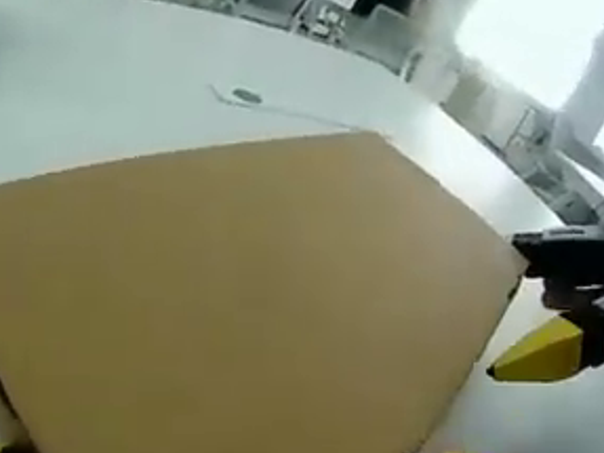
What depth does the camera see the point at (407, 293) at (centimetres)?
18.3
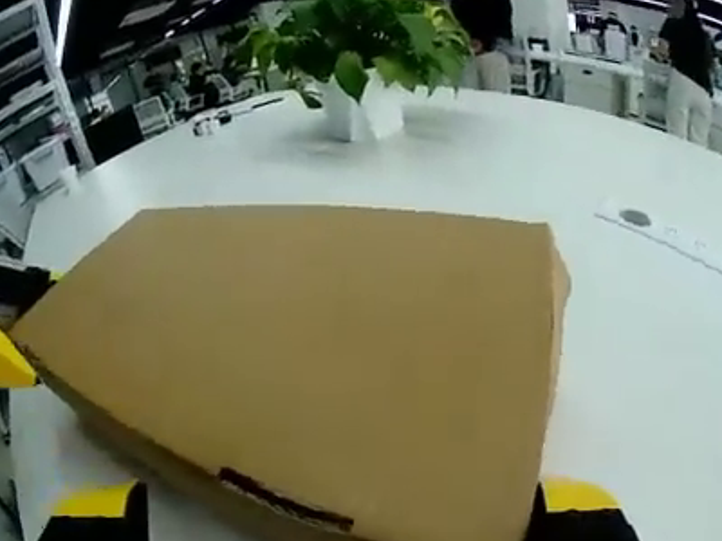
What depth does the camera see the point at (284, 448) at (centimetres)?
8.9
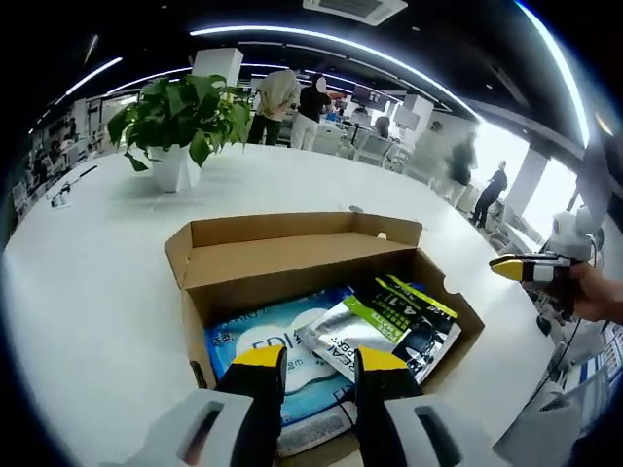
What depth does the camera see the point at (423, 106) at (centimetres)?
374.0
